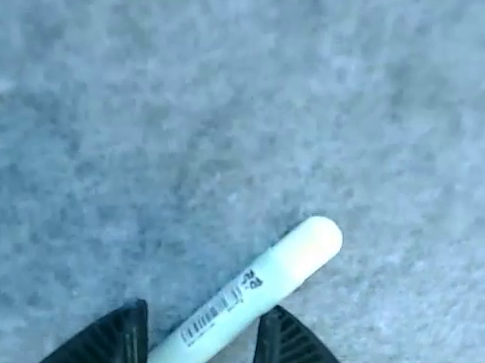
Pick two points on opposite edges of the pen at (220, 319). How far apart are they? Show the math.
Physical span ≈ 1.4 cm
Edges: (206, 303), (235, 336)
Span in the image = √((235 − 206)² + (336 − 303)²) = 44 px
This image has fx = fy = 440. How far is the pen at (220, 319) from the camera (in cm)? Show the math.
Depth = focal length × physical span / span in the image = 440 × 1.4 / 44 = 14.0 cm
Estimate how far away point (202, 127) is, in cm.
10.4
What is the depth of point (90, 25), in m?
0.089
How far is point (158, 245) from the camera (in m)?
0.122
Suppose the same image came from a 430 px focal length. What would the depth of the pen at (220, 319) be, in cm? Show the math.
Depth = focal length × physical span / span in the image = 430 × 1.4 / 44 = 13.7 cm
